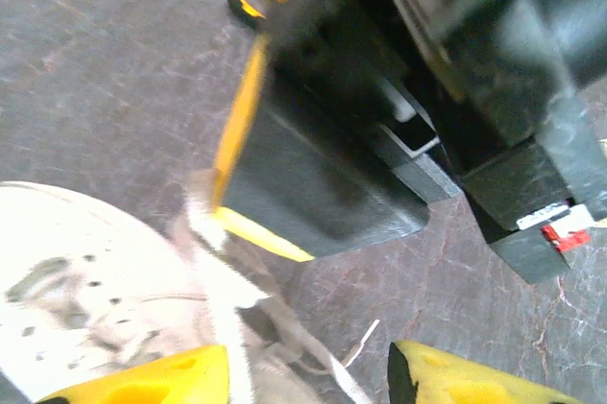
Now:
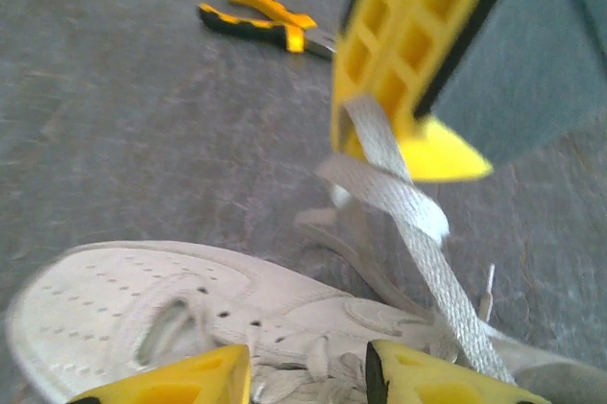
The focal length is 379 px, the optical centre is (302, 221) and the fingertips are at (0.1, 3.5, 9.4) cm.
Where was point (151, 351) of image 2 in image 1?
[21, 293]
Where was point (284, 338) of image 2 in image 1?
[126, 321]
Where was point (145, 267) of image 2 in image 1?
[57, 220]
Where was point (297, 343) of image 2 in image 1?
[130, 329]
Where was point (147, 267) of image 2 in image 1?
[58, 221]
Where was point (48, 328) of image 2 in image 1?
out of view
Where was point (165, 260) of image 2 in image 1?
[78, 219]
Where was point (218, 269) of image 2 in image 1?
[118, 241]
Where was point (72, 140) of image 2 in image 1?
[66, 77]
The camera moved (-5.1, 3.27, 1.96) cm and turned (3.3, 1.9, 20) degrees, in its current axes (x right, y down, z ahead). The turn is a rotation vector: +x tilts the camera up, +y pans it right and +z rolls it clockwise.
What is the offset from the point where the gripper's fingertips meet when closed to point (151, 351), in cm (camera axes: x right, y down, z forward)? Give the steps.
Same point in image 1: (21, 293)
Lens distortion: small
Without the rotation = (21, 293) rotated by (-3.3, -1.9, -20) degrees = (43, 416)
Disparity in x = 43 - 151 = -108 px
Pixels from centre = 43 - 302 = -259 px
Depth = (focal length * move right - pixels from centre * move ahead) / disparity = (379 * (-5.1) - (-259) * 1.96) / (-108) = (-1932.9 - (-507.64)) / (-108) = -1425.26 / (-108) = 13.2 cm
Right of the camera = (x - centre x) * depth / focal length = (151 - 302) * 13.2 / 379 = -5.3 cm
Down from the camera = (y - centre y) * depth / focal length = (351 - 221) * 13.2 / 379 = 4.5 cm
Offset = (right, down, depth) - fingertips = (-5.3, 4.5, 13.2) - (0.1, 3.5, 9.4) = (-5.4, 1.0, 3.8) cm
If I closed now, would that point be between the fingertips? no
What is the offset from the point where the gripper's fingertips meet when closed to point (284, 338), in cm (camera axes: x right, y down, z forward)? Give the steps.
Same point in image 1: (126, 321)
Lens distortion: small
Without the rotation = (126, 321) rotated by (-3.3, -1.9, -20) degrees = (157, 405)
Disparity in x = 157 - 284 = -127 px
Pixels from centre = 157 - 302 = -145 px
Depth = (focal length * move right - pixels from centre * move ahead) / disparity = (379 * (-5.1) - (-145) * 1.96) / (-127) = (-1932.9 - (-284.2)) / (-127) = -1648.7 / (-127) = 13.0 cm
Right of the camera = (x - centre x) * depth / focal length = (284 - 302) * 13.0 / 379 = -0.6 cm
Down from the camera = (y - centre y) * depth / focal length = (338 - 221) * 13.0 / 379 = 4.0 cm
Offset = (right, down, depth) - fingertips = (-0.6, 4.0, 13.0) - (0.1, 3.5, 9.4) = (-0.7, 0.5, 3.6) cm
If I closed now, would that point be between the fingertips? no
